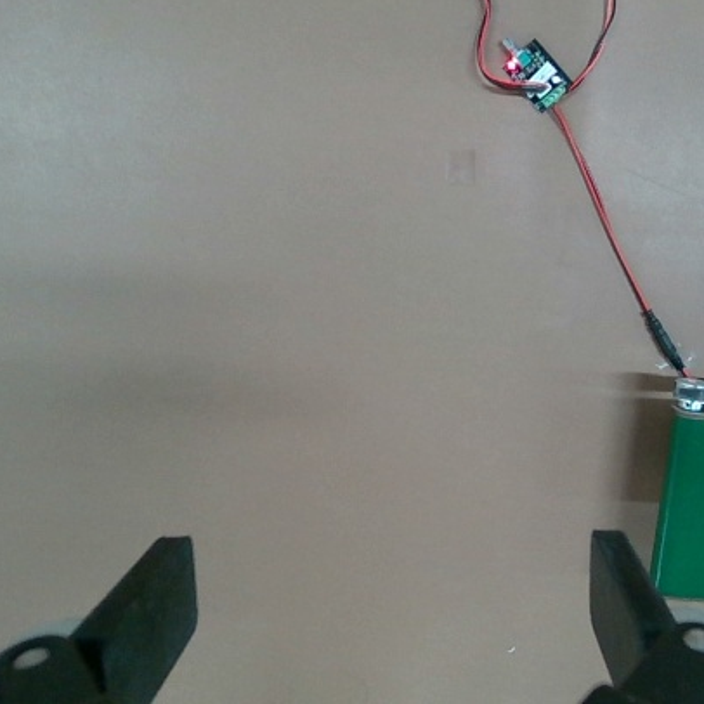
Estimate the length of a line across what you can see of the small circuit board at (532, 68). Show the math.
True size: about 6.2 cm
Opposite edges: (509, 40), (557, 99)
Size in pixels = sqrt((557 - 509)^2 + (99 - 40)^2) = 76 px
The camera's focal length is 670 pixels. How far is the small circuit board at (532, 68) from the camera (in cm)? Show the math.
Depth = focal length * true size / size in pixels = 670 * 6.2 / 76 = 54.7 cm
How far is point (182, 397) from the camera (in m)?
0.568
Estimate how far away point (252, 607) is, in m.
0.596
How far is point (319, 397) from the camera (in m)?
0.574
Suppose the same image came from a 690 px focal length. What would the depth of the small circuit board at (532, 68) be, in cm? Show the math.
Depth = focal length * true size / size in pixels = 690 * 6.2 / 76 = 56.3 cm
